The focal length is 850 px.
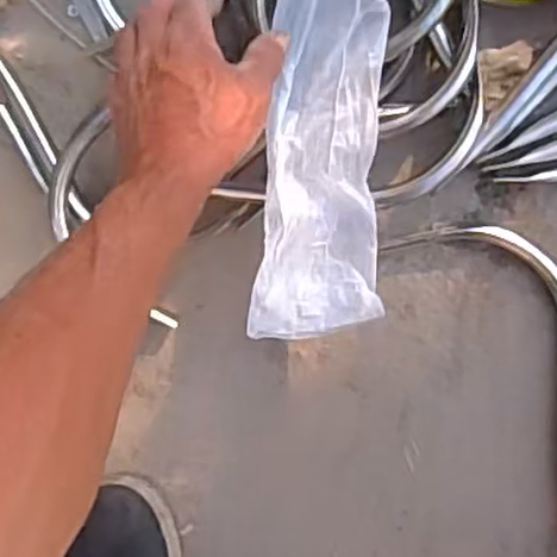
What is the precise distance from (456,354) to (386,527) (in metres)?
0.147

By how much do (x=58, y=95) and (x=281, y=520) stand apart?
14.56 inches

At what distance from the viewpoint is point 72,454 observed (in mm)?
358

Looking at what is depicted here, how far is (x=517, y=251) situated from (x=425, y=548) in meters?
0.241

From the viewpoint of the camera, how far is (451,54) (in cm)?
55.7

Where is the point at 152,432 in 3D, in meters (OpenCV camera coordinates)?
(-0.096, 0.116, 0.693)

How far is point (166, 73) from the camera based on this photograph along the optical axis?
0.475 meters

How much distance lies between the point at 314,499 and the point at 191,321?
0.167 metres

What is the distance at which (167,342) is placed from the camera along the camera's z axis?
676 millimetres

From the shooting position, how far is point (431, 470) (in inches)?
26.19

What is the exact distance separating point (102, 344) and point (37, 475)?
65 millimetres

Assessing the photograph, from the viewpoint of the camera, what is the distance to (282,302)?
1.860 feet

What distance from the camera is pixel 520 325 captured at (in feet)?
2.042

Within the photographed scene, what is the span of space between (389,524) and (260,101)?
0.361 m

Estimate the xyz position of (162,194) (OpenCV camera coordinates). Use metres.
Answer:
(-0.059, -0.044, 0.435)

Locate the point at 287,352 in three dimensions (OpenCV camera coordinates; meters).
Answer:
(0.008, 0.054, 0.660)

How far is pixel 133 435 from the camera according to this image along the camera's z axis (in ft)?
2.274

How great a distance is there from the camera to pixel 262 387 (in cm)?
67.0
